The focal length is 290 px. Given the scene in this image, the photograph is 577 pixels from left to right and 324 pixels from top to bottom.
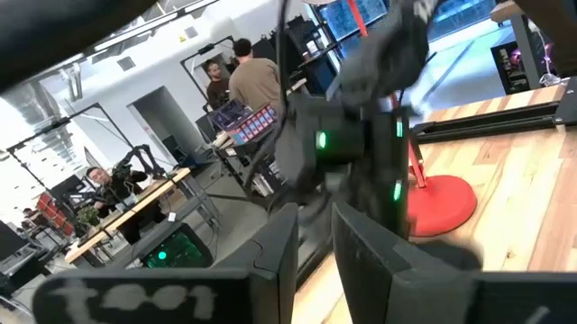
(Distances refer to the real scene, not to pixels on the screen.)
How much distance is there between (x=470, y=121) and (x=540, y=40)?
4.730 feet

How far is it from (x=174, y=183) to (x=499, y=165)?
2.724 m

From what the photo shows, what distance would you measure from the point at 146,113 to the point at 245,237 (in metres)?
3.141

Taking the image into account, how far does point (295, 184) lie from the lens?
252 millimetres

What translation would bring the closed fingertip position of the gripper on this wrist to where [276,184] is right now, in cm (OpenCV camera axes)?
(-13.6, 15.2, 249.8)

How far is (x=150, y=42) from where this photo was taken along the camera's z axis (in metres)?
4.682

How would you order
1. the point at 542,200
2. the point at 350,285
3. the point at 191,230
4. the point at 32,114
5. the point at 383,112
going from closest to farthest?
the point at 350,285
the point at 383,112
the point at 542,200
the point at 191,230
the point at 32,114

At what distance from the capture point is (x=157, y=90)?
15.609 feet

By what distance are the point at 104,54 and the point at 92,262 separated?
331.8 centimetres

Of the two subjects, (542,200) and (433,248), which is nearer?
(433,248)

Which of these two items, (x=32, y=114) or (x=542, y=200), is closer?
(x=542, y=200)

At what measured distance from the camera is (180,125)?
194.14 inches

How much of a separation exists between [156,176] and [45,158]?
1.738m

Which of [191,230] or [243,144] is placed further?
[191,230]

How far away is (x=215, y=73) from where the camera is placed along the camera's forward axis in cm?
416.2

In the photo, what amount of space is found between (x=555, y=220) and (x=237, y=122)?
2225 mm

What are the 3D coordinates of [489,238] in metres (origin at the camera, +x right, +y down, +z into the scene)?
(0.294, 0.109, 0.426)

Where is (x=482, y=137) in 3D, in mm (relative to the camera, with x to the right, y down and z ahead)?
(432, -62, 650)

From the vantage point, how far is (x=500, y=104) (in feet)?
2.310

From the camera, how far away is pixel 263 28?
16.798 ft

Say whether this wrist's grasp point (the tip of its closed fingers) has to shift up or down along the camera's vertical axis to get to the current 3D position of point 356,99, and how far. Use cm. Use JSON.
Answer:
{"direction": "up", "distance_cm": 7.6}

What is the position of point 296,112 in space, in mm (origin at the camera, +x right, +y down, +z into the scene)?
(5, -43, 240)

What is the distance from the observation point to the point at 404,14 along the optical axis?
26.5cm

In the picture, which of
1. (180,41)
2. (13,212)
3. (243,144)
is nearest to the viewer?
(243,144)

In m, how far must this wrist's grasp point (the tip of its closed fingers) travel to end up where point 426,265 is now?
0.051

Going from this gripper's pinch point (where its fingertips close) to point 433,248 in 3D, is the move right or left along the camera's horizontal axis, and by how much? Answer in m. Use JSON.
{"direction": "right", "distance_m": 0.103}

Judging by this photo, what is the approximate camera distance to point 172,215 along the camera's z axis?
271.4 cm
